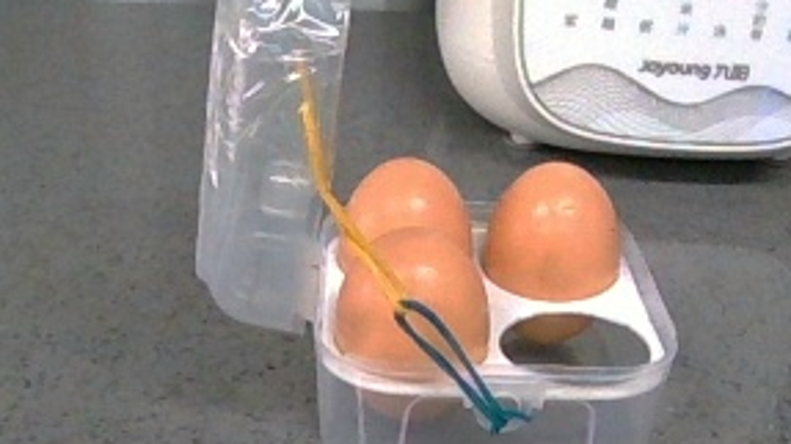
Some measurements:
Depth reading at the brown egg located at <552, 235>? ~12.8 inches
